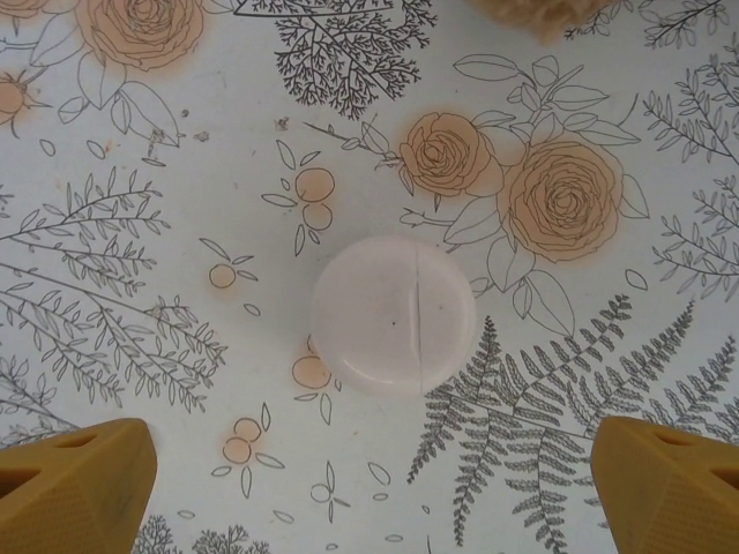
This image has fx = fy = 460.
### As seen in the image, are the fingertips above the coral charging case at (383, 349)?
no

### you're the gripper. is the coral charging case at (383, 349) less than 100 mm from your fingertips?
yes

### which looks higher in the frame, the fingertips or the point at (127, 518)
the fingertips

